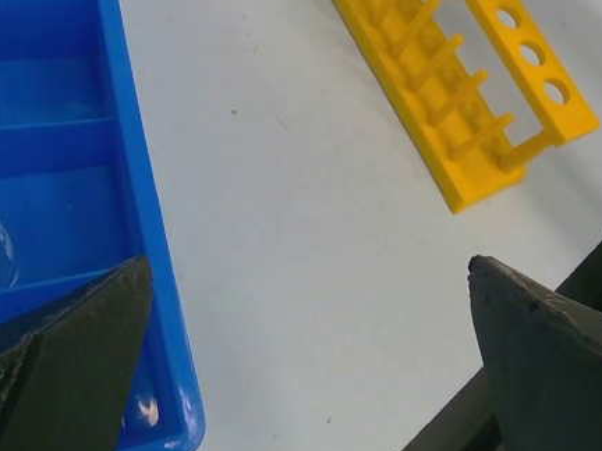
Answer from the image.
Camera-wise, the blue tray near (135,187) or the spot at pixel (240,283), which is closer? Answer: the blue tray near (135,187)
Which lies at the greater depth: the spot at pixel (180,440) or the spot at pixel (166,139)? Answer: the spot at pixel (166,139)
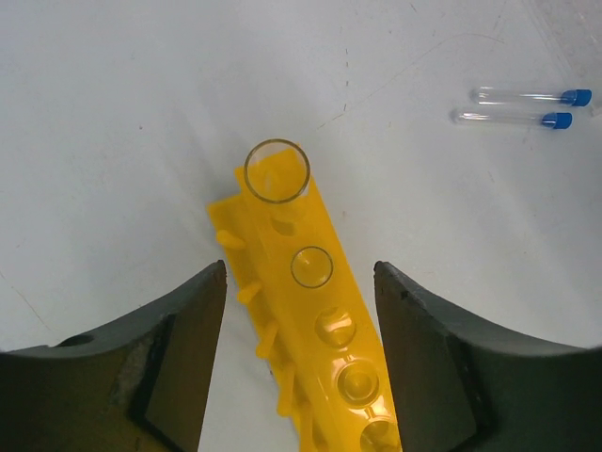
Camera-wise, the spot at pixel (460,389) or the yellow holed plastic tube rack near (340,325), which is closer? Answer: the spot at pixel (460,389)
